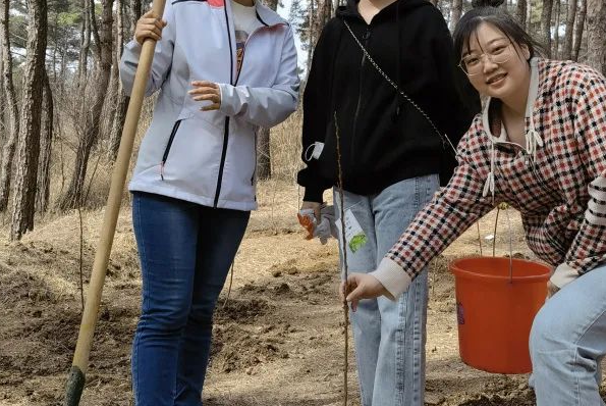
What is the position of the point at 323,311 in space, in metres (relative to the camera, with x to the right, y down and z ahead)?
(0.14, 0.74, 5.89)

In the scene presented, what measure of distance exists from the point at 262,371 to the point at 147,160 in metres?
2.18

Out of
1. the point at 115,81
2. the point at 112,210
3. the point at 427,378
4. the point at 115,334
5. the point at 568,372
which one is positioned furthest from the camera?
the point at 115,81

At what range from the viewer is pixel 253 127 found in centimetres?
280

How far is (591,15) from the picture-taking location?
8759mm

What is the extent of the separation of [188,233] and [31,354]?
2682mm

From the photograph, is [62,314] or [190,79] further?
[62,314]

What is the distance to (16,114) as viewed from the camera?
33.5 ft

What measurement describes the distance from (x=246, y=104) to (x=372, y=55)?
1.33 feet

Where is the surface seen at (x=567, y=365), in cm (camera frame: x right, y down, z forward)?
(66, 40, 213)

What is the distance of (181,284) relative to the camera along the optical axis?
105 inches

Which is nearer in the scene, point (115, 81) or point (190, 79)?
point (190, 79)

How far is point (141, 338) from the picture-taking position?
105 inches

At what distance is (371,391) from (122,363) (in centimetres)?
231

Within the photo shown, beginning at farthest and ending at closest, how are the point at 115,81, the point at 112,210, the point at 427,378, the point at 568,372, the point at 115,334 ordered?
the point at 115,81
the point at 115,334
the point at 427,378
the point at 112,210
the point at 568,372

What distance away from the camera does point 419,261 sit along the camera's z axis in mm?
2315

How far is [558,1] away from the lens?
26464 mm

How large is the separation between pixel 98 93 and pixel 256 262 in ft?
18.6

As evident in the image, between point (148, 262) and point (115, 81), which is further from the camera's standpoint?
point (115, 81)

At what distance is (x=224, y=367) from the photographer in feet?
15.4

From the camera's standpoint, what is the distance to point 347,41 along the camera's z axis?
2.70 metres

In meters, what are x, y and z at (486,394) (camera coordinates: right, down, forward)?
(0.82, 0.85, 3.84)

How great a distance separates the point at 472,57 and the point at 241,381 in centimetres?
265
